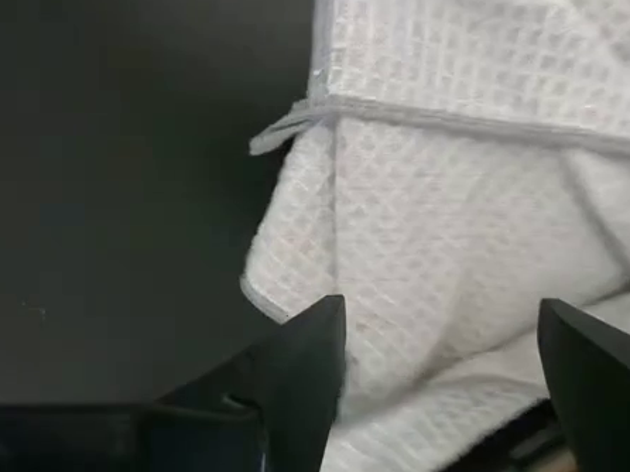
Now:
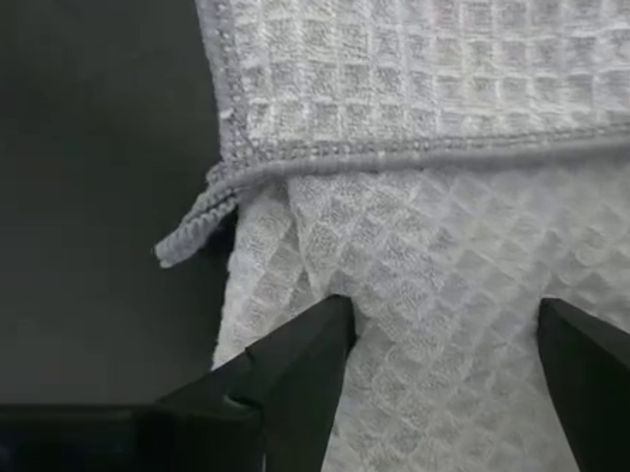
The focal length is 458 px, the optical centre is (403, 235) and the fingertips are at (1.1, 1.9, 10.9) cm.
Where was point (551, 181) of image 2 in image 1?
[487, 150]
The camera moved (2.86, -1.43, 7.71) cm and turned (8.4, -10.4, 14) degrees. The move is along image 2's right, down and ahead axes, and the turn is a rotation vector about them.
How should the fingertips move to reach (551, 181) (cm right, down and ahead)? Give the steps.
In image 1: (487, 150)
Lens distortion: small
Corrected for the turn = (487, 150) rotated by (-8.4, 10.4, -14) degrees = (558, 187)
Shift in x = 558 - 551 = 7 px, too small to triangulate
Estimated depth ~ 10.5 cm
Right of the camera = (x - centre x) * depth / focal length = (551 - 403) * 10.5 / 458 = 3.4 cm
Down from the camera = (y - centre y) * depth / focal length = (181 - 235) * 10.5 / 458 = -1.2 cm
From the fingertips = (right, down, depth) - fingertips = (3.4, -1.2, 10.5) - (1.1, 1.9, 10.9) = (2.3, -3.1, -0.4) cm
Would closing now pinch that exact spot? no
